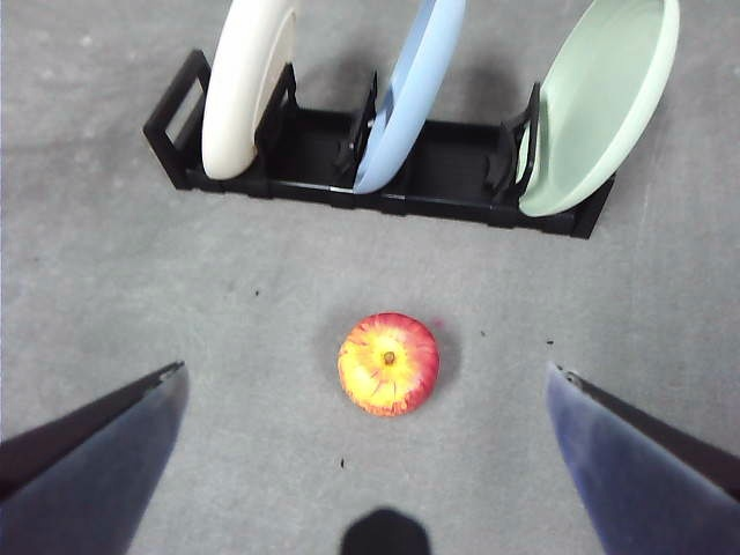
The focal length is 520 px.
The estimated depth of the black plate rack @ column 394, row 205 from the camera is 19.1 inches.
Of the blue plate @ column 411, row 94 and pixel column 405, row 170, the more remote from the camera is pixel column 405, row 170.
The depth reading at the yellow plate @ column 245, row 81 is 15.1 inches.
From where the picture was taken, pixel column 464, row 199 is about 18.7 inches away.
